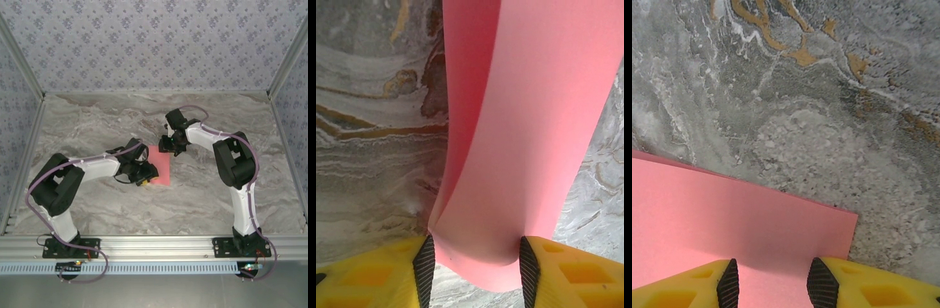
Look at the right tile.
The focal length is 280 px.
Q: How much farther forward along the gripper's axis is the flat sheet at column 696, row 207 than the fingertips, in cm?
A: 1.7
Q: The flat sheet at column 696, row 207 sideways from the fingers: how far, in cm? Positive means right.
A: -3.0
